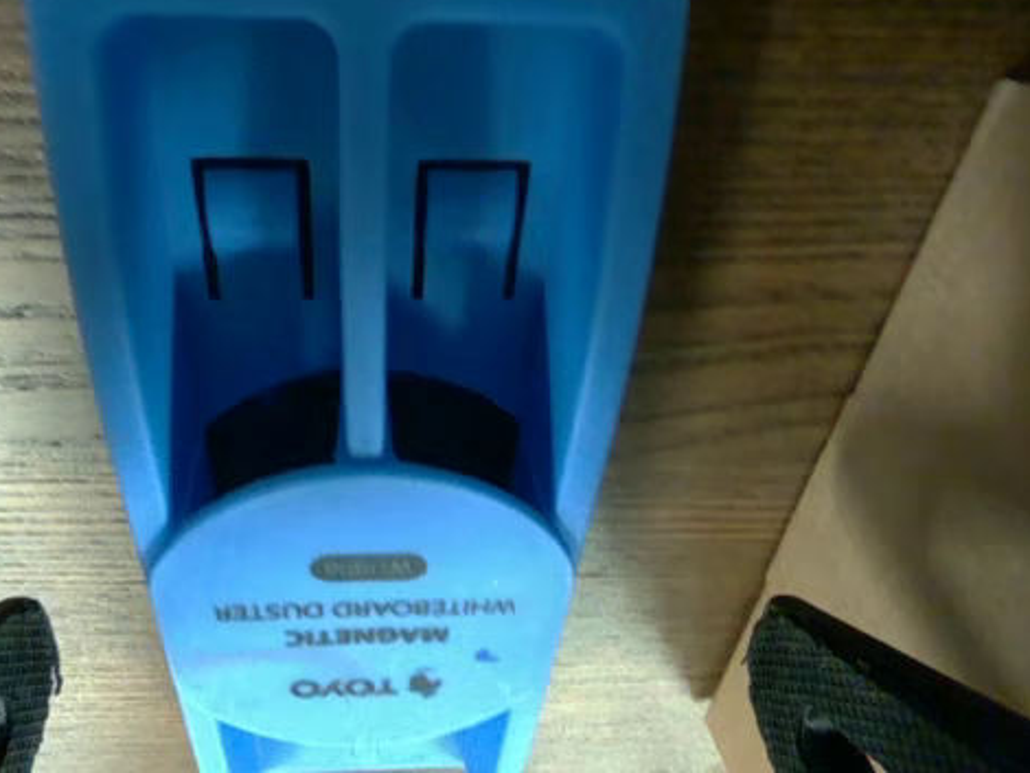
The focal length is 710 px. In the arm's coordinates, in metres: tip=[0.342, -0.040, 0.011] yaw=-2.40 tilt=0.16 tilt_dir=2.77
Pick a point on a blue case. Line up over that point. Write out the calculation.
Blue case: at (358, 158)
Where the gripper would land: (404, 631)
Offset right in the image ≈ -0.003 m
Offset up in the image ≈ 0.063 m
Image right, in the arm's axes = (cos(yaw), sin(yaw)) = (cos(-2.40), sin(-2.40)) = (-0.737, -0.675)
Image up, in the arm's axes = (-sin(yaw), cos(yaw)) = (0.675, -0.737)
Move = offset right * image right + offset up * image up = -0.003 * (-0.737, -0.675) + 0.063 * (0.675, -0.737) = (0.045, -0.044) m
Goal = tip + move = (0.342, -0.040) + (0.045, -0.044) = (0.387, -0.084) m
Length of the move = sqrt(0.045^2 + (-0.044)^2) = 0.063 m
Lined up already (within 0.02 m)? 0.063 >= 0.02, so no
